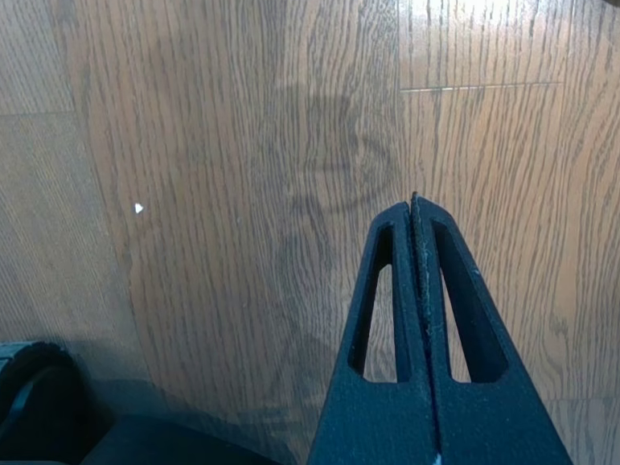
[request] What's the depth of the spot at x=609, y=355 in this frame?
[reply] It's roughly 466 mm from the lens.
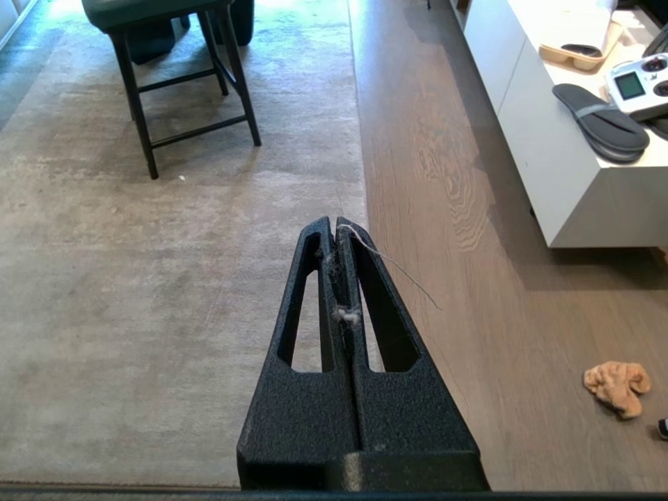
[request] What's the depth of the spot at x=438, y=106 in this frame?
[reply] It's roughly 1851 mm from the lens.
